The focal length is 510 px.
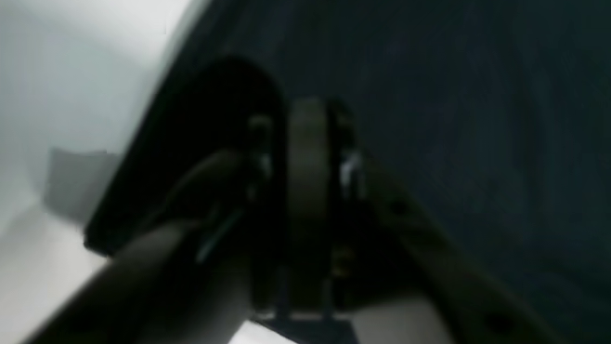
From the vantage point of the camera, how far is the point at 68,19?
17.6cm

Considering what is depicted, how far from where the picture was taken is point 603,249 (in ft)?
0.795

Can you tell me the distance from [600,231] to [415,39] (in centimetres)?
12.7

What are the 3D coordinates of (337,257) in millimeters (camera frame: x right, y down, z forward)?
(6, 16, 99)

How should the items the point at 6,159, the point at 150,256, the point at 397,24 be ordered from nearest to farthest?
1. the point at 150,256
2. the point at 6,159
3. the point at 397,24

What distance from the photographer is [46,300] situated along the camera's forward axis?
0.514 feet

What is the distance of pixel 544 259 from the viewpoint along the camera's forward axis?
0.229m

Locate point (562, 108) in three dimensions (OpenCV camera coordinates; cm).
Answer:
(12.7, -3.2, 25.0)

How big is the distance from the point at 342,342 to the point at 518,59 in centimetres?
16.0

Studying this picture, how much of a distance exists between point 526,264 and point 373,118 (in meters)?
0.093

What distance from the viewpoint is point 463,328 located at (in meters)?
0.062

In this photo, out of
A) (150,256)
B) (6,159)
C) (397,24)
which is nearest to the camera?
(150,256)

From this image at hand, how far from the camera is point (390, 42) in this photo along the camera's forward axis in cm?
22.3

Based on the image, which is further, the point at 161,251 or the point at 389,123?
the point at 389,123

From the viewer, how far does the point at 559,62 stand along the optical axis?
256mm

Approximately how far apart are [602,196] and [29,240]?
0.247 metres

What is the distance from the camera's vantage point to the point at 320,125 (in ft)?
0.347

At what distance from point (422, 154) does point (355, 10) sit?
0.070m

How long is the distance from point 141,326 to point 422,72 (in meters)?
0.189

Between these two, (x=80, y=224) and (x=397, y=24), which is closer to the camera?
(x=80, y=224)

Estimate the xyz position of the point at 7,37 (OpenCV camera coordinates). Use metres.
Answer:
(-0.102, -0.046, 0.168)

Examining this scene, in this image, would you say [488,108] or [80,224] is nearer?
[80,224]

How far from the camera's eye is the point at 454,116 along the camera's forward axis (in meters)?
0.227
